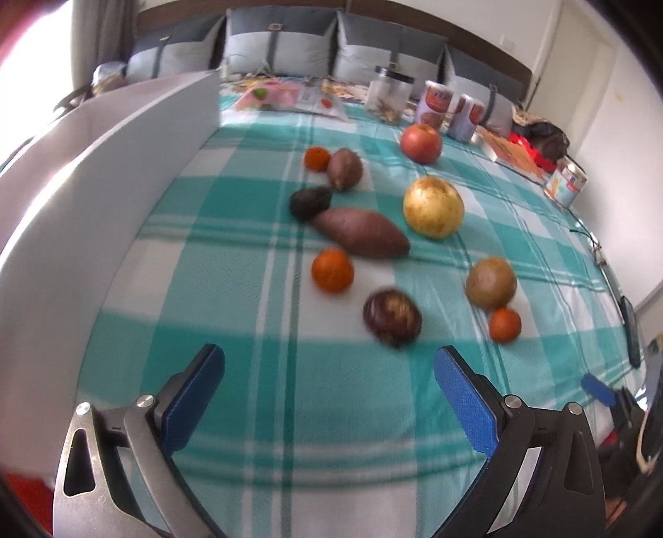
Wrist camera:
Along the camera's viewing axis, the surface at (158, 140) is 0.189 m out.
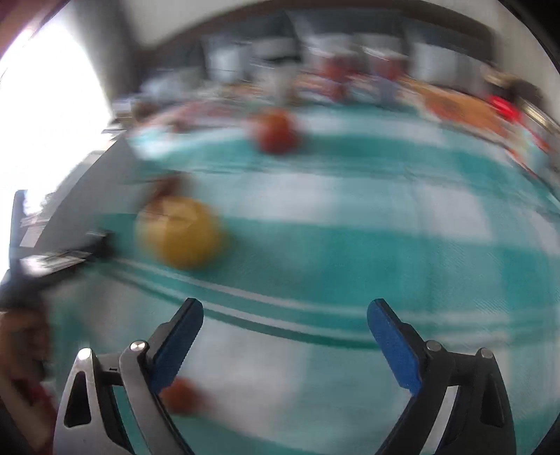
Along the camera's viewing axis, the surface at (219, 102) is 0.391 m out.
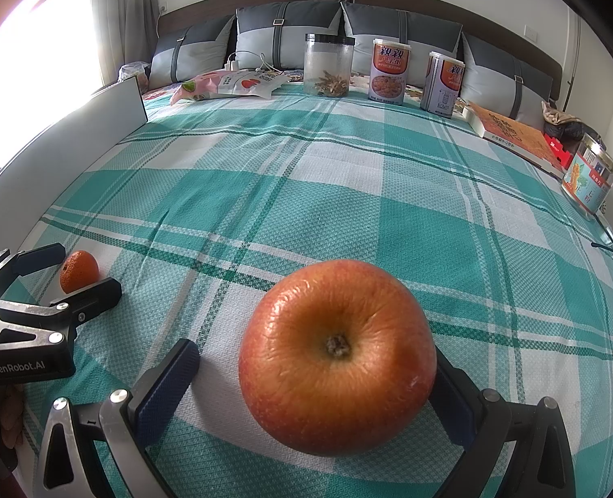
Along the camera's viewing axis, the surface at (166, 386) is 0.071 m out.
